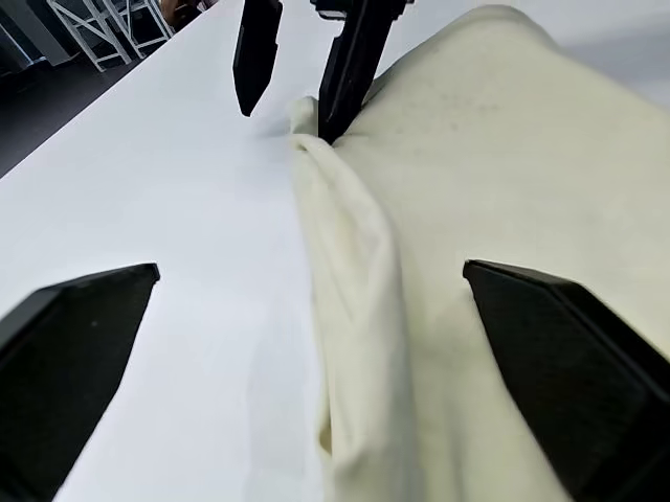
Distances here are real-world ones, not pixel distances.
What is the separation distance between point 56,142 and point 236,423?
1.600 feet

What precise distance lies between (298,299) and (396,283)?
0.056 m

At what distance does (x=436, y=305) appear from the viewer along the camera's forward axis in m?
0.113

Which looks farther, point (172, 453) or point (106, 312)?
point (172, 453)

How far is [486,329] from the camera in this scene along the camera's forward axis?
0.278 feet

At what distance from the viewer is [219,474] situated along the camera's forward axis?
0.108 meters

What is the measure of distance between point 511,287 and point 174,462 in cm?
12.7

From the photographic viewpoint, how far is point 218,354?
140 millimetres

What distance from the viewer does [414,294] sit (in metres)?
0.110

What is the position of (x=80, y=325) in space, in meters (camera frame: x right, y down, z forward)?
(-0.052, 0.013, 0.065)

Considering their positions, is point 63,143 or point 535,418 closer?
point 535,418

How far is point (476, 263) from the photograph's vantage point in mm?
90

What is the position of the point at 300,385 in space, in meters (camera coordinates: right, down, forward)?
(-0.012, 0.045, 0.118)

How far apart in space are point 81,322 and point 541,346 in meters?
0.095

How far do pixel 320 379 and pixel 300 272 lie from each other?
0.056m

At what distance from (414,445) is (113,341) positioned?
8.4 cm

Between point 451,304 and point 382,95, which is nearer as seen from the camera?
point 451,304

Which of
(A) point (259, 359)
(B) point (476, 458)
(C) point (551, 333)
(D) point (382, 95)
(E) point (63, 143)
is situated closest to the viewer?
(C) point (551, 333)

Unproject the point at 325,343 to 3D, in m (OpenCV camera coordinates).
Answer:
(-0.003, 0.031, 0.123)

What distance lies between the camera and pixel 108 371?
7.4 centimetres

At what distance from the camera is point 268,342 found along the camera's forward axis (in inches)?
5.35

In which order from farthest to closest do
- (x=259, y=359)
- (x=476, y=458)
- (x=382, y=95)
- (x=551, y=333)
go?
1. (x=382, y=95)
2. (x=259, y=359)
3. (x=476, y=458)
4. (x=551, y=333)

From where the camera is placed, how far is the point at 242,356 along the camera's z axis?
0.445 ft
